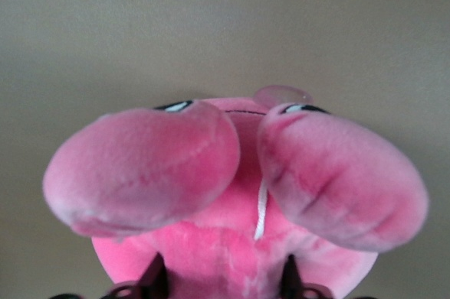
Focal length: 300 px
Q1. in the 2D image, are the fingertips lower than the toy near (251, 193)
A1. Yes.

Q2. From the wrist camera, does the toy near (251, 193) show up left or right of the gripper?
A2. In this image, the toy near (251, 193) sits on the gripper's right.

